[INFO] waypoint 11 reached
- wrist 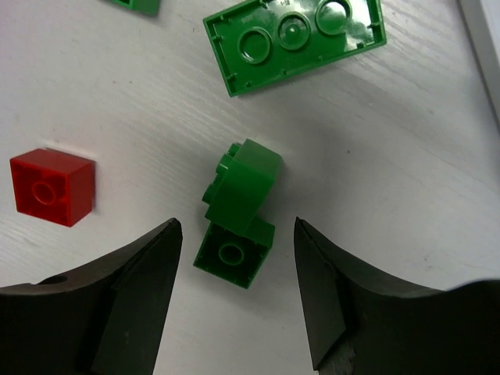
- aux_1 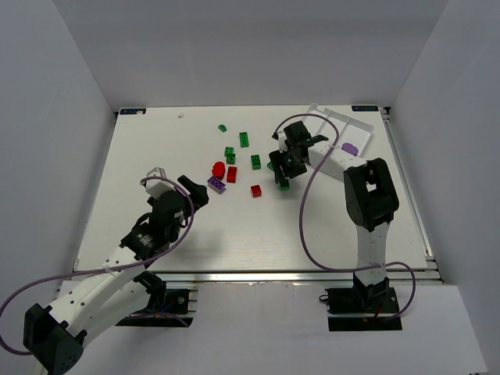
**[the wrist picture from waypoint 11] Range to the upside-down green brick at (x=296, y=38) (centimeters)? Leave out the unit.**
11.9

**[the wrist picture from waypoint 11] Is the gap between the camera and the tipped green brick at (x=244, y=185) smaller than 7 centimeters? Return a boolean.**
false

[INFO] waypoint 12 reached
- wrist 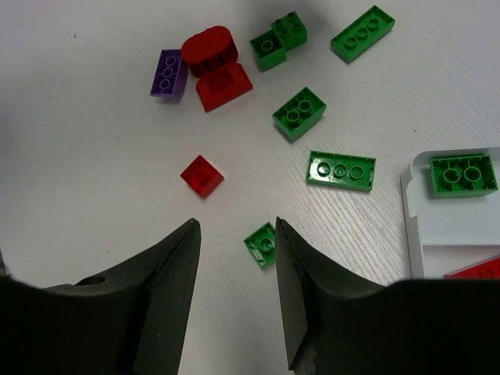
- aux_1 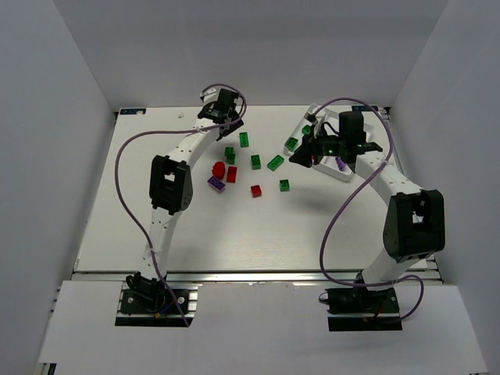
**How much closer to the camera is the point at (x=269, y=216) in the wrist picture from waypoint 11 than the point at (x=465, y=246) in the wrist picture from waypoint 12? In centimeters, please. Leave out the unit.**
9.9

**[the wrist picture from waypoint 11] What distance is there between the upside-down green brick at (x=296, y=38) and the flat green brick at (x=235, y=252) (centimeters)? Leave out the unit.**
10.1

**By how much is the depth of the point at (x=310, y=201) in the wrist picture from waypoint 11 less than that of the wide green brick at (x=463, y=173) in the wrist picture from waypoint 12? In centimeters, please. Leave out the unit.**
10.6

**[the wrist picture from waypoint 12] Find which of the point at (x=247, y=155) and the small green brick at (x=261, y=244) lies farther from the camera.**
point at (x=247, y=155)

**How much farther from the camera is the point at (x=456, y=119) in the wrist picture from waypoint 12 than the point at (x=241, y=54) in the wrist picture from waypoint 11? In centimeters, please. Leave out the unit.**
17.6

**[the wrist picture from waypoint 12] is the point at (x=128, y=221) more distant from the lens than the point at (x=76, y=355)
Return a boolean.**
true

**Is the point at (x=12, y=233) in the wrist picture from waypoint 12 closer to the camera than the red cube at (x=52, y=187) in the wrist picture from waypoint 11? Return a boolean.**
false

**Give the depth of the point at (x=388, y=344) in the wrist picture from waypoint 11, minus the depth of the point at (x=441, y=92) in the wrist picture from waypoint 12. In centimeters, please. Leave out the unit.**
-25.2

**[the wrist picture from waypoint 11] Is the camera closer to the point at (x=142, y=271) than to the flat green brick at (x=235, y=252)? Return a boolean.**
true

